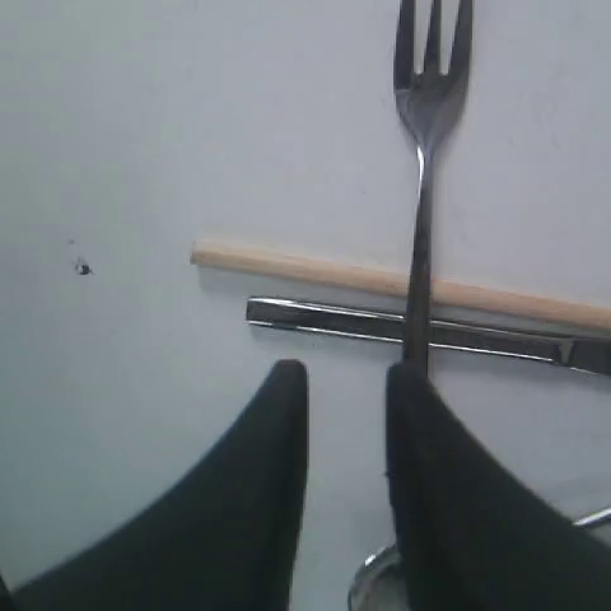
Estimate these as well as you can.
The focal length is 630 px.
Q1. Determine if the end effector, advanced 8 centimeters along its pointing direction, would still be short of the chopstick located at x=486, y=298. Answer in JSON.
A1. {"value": true}

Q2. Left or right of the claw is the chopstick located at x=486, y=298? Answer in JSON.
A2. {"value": "right"}

